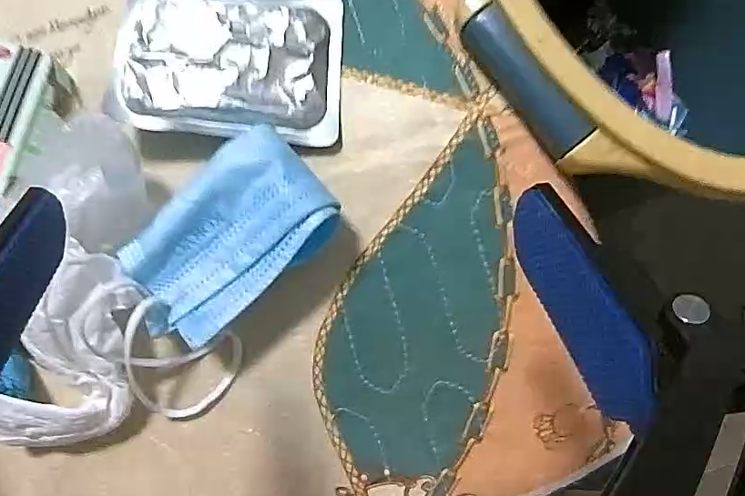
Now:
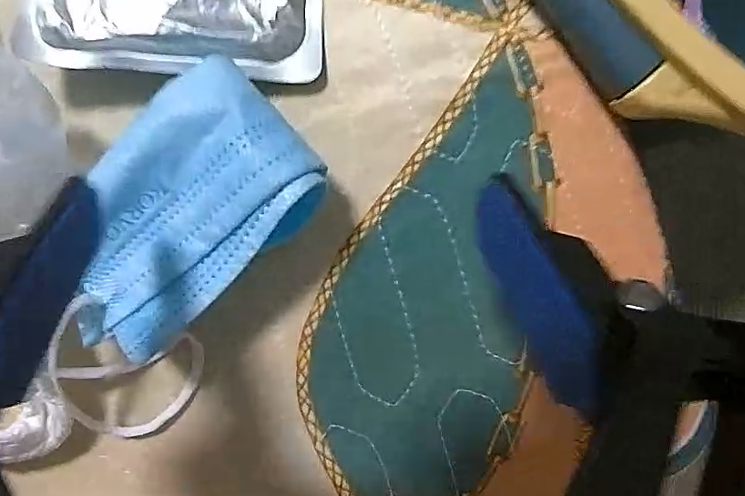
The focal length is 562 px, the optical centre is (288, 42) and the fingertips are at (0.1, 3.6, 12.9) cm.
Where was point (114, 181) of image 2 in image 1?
[183, 211]
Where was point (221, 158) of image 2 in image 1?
[265, 195]
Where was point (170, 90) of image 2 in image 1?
[227, 148]
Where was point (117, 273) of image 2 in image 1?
[181, 281]
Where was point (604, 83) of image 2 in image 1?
[552, 147]
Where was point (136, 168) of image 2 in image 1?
[201, 203]
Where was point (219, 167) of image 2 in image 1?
[264, 201]
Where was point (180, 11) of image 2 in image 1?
[234, 91]
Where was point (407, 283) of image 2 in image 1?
[399, 297]
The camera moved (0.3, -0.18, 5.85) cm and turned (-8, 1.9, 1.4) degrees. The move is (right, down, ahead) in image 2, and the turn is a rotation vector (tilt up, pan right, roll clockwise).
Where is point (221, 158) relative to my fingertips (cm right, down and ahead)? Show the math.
Match in image 1: (265, 195)
Lens distortion: too large to triangulate
Estimated depth ≈ 13.5 cm
Right of the camera = (x - centre x) · depth / focal length = (221 - 288) · 13.5 / 562 = -1.6 cm
Down from the camera = (y - centre y) · depth / focal length = (158 - 42) · 13.5 / 562 = 2.8 cm
From the fingertips = (right, down, depth) - fingertips = (-1.6, 2.8, 13.5) - (0.1, 3.6, 12.9) = (-1.7, -0.8, 0.6) cm
Between the fingers? maybe
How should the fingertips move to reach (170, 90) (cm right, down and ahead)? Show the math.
Match in image 1: (227, 148)
Lens distortion: small
Corrected for the turn = (227, 148) rotated by (8, -1.9, -1.4) degrees = (211, 70)
Shift in x = 211 - 170 = 41 px
Pixels from centre = 211 - 288 = -77 px
Depth = (focal length · move right - pixels from centre · move ahead) / shift = (562 · 0.3 - (-77) · 5.85) / 41 = (168.6 - (-450.45)) / 41 = 619.05 / 41 = 15.1 cm
Right of the camera = (x - centre x) · depth / focal length = (170 - 288) · 15.1 / 562 = -3.2 cm
Down from the camera = (y - centre y) · depth / focal length = (90 - 42) · 15.1 / 562 = 1.3 cm
From the fingertips = (right, down, depth) - fingertips = (-3.2, 1.3, 15.1) - (0.1, 3.6, 12.9) = (-3.3, -2.3, 2.2) cm
Between the fingers? no
